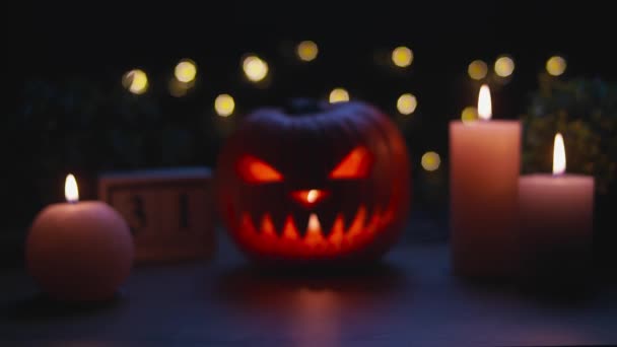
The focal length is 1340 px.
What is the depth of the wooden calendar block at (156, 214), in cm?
106.3
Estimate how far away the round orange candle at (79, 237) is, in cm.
93.2
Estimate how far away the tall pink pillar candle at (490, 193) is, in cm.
98.8
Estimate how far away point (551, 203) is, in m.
0.931
